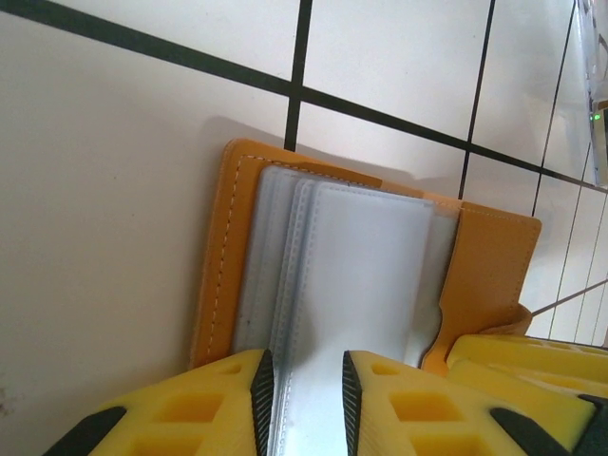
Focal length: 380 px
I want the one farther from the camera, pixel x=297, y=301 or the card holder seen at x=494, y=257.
The card holder seen at x=494, y=257 is further.
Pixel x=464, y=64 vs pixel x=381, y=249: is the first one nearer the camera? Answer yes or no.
no
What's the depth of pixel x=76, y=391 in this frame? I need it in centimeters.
Somewhere near 7.5 cm.
